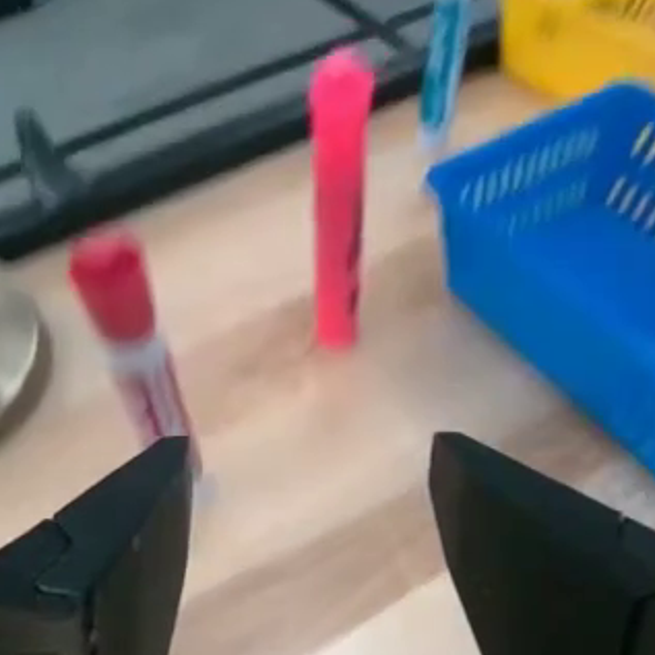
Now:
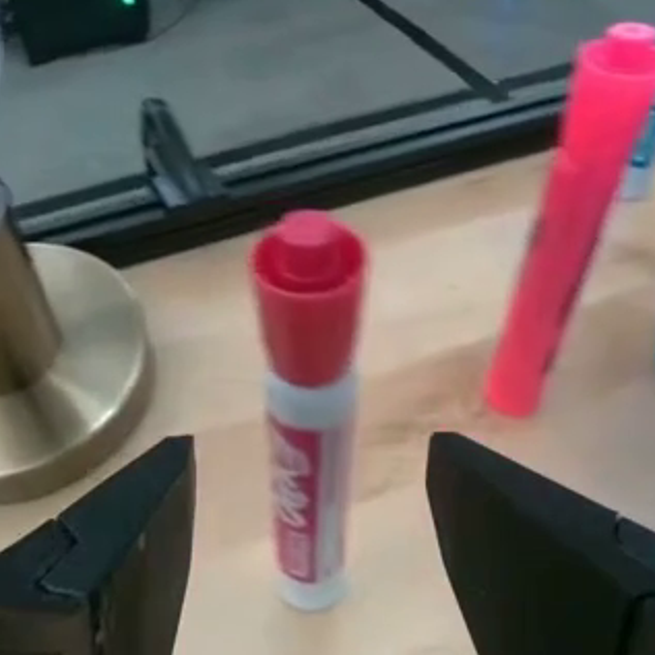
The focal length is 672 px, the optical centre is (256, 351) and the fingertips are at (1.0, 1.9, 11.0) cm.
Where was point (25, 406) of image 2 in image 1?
out of view
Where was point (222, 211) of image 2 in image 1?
[94, 203]
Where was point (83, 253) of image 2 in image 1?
out of view
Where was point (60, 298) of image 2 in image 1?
out of view
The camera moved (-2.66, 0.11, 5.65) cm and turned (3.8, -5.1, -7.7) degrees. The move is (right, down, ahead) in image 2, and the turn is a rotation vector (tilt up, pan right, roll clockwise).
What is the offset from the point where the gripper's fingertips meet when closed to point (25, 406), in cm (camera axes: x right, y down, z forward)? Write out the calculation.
In image 1: out of view, so can't triangulate
Estimated depth ≈ 20.9 cm
Right of the camera = (x - centre x) * depth / focal length = (25 - 256) * 20.9 / 672 = -7.2 cm
Down from the camera = (y - centre y) * depth / focal length = (406 - 351) * 20.9 / 672 = 1.7 cm
Offset = (right, down, depth) - fingertips = (-7.2, 1.7, 20.9) - (1.0, 1.9, 11.0) = (-8.2, -0.2, 9.9) cm
Between the fingers? no
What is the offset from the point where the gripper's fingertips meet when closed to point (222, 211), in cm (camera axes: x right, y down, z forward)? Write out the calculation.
In image 1: (94, 203)
Lens distortion: small
With the camera's turn undone = (94, 203) rotated by (-3.8, 5.1, 7.7) degrees = (175, 235)
Shift in x = 175 - 222 = -47 px
Pixels from centre = 175 - 256 = -81 px
Depth = (focal length * move right - pixels from centre * move ahead) / shift = (672 * (-2.66) - (-81) * 5.65) / (-47) = (-1787.52 - (-457.65)) / (-47) = -1329.87 / (-47) = 28.3 cm
Right of the camera = (x - centre x) * depth / focal length = (222 - 256) * 28.3 / 672 = -1.4 cm
Down from the camera = (y - centre y) * depth / focal length = (211 - 351) * 28.3 / 672 = -5.9 cm
Offset = (right, down, depth) - fingertips = (-1.4, -5.9, 28.3) - (1.0, 1.9, 11.0) = (-2.4, -7.8, 17.3) cm
Between the fingers? no
